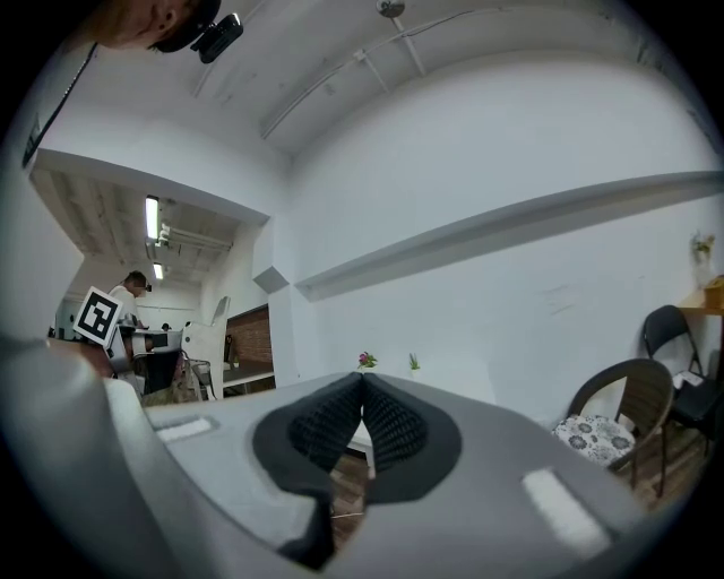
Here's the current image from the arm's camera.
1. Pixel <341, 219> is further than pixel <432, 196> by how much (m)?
About 0.34 m
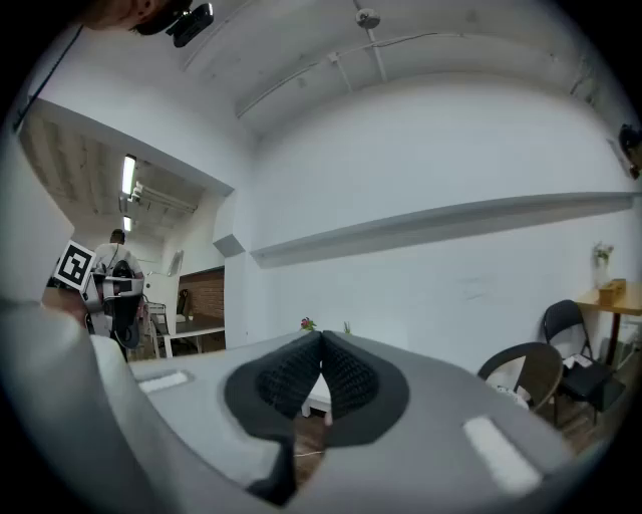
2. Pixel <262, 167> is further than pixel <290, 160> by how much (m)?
About 0.22 m
